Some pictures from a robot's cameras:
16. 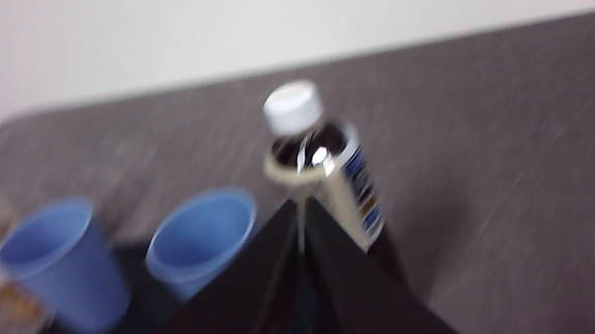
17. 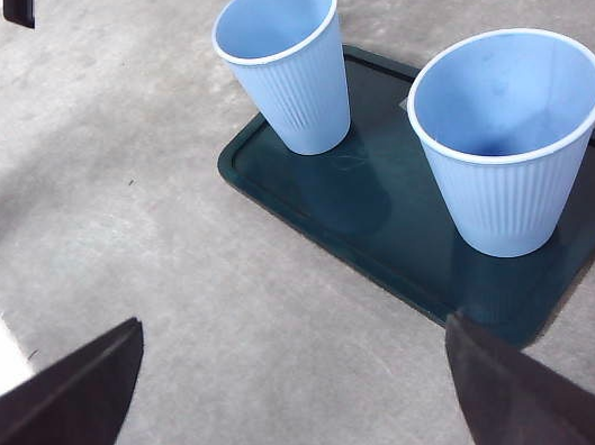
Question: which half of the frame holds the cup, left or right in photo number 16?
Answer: Left.

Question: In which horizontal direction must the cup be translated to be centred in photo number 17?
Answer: Left.

